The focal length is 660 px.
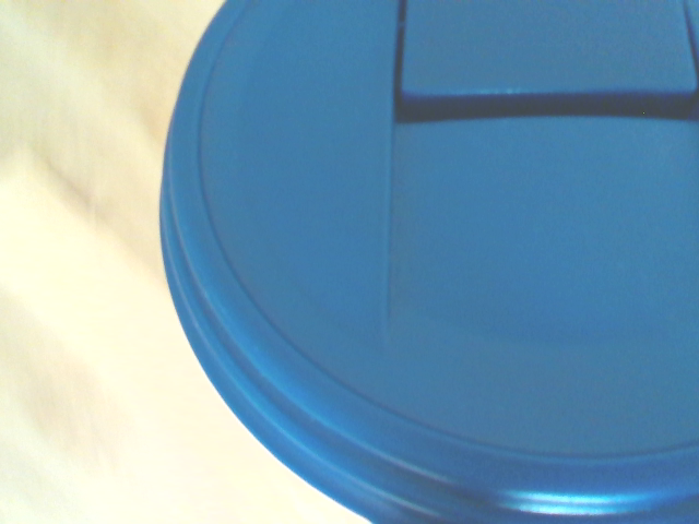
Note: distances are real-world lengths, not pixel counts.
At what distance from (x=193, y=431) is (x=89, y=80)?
20.1cm

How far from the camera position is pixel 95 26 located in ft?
1.15

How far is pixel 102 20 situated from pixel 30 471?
249 mm

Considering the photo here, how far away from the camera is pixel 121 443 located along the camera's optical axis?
1.234 ft

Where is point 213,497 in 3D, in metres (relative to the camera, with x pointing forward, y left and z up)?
(0.392, 0.080, -0.138)

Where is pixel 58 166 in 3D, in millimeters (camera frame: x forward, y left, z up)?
(357, 155, 52)

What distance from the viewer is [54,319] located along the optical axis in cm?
36.7

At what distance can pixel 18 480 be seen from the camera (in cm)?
37.2

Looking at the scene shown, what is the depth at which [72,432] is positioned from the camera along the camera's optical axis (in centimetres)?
37.2

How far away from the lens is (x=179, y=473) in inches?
15.13

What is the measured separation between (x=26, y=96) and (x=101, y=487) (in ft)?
0.72

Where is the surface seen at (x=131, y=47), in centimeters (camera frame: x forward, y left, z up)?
(35.2, 11.5, 11.4)

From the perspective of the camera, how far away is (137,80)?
0.36m

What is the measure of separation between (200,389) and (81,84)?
0.583ft

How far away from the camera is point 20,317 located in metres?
0.37

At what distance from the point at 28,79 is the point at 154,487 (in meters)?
0.23

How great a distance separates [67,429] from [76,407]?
14 mm

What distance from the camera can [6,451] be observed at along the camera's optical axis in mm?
370
